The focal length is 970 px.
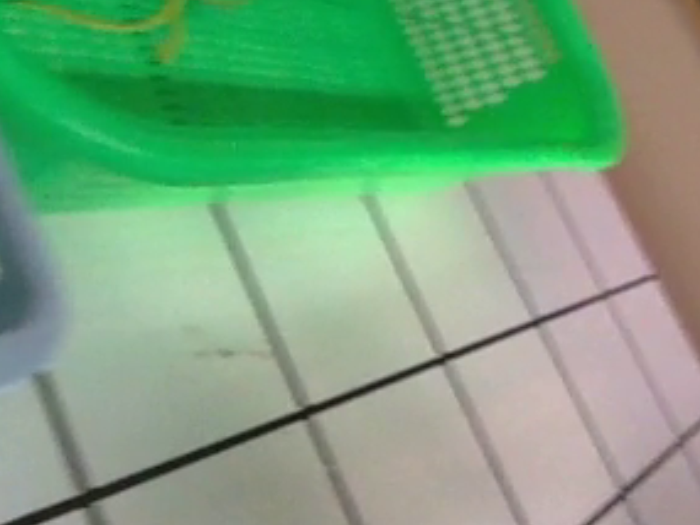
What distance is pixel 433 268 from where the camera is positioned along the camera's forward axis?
1.559ft

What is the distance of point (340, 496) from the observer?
0.360 m

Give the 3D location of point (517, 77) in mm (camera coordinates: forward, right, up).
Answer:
(502, 88, 98)

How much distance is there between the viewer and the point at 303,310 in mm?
391

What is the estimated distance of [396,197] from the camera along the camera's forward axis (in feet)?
1.575

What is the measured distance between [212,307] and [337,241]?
0.088 m

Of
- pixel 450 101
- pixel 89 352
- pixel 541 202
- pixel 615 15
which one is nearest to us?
pixel 89 352

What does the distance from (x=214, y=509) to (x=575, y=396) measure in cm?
26.0

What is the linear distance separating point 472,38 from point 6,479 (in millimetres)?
340

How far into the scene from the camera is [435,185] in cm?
50.1

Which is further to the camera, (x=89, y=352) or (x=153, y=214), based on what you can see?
(x=153, y=214)

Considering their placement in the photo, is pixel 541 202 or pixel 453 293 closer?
pixel 453 293

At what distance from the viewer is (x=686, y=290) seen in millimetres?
737

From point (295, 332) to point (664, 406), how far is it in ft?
1.008

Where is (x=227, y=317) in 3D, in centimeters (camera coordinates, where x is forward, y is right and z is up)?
(36.1, -4.4, -2.0)

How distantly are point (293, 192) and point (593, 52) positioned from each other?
0.611 ft

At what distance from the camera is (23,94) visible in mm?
208

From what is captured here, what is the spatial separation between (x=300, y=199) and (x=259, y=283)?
0.187 ft

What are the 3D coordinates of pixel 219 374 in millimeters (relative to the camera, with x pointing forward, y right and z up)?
(345, -45, -38)

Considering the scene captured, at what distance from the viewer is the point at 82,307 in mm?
317

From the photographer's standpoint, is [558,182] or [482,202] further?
[558,182]

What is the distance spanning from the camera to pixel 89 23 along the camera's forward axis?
36.5cm

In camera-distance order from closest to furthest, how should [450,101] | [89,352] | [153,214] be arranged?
[89,352] → [153,214] → [450,101]
